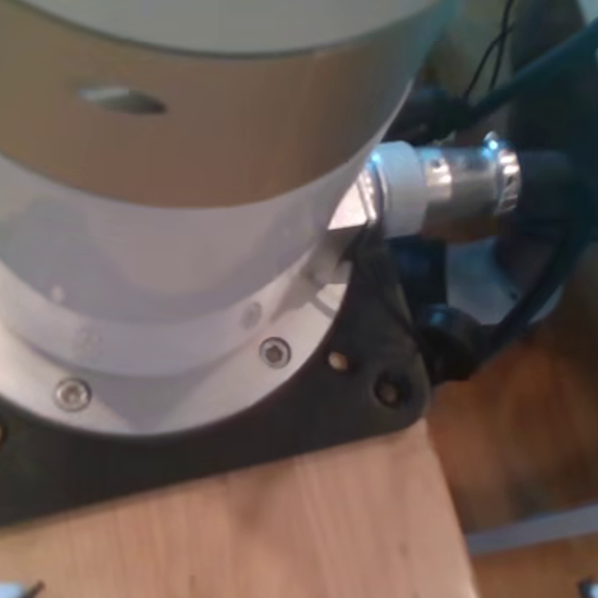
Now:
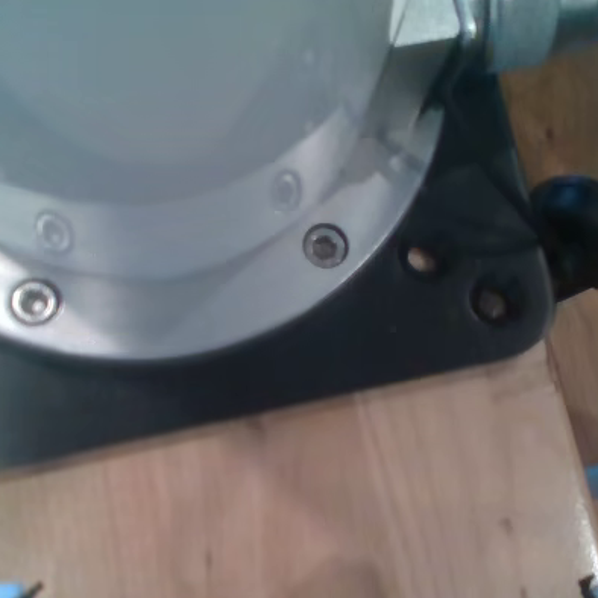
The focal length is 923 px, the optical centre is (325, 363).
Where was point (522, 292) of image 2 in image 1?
[409, 384]
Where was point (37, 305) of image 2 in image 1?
[73, 397]
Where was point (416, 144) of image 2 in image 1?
[334, 283]
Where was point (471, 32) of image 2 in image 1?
[373, 219]
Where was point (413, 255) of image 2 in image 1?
[332, 358]
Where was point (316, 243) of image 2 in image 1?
[268, 351]
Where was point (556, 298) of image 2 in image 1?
[431, 388]
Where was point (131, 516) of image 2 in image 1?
[134, 551]
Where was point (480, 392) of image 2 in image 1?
[382, 455]
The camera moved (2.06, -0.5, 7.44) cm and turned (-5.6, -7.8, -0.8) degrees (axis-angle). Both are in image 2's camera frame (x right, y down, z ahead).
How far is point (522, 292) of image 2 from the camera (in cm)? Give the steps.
Same point in image 1: (409, 384)
Lens distortion: small
Without the rotation = (409, 384) rotated by (5.6, 7.8, 0.8) degrees = (539, 295)
Parallax in x = 539 - 522 = 17 px
Pixels from centre = 539 - 325 = 214 px
Depth = (focal length * move right - pixels from centre * move ahead) / parallax = (923 * 2.06 - 214 * 7.44) / 17 = (1901.38 - 1592.16) / 17 = 309.22 / 17 = 18.2 cm
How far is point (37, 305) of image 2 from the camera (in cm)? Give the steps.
Same point in image 1: (73, 397)
Lens distortion: small
Without the rotation = (73, 397) rotated by (5.6, 7.8, 0.8) degrees = (204, 304)
Parallax in x = 204 - 37 = 167 px
Pixels from centre = 204 - 325 = -121 px
Depth = (focal length * move right - pixels from centre * move ahead) / parallax = (923 * 2.06 - (-121) * 7.44) / 167 = (1901.38 - (-900.24)) / 167 = 2801.62 / 167 = 16.8 cm
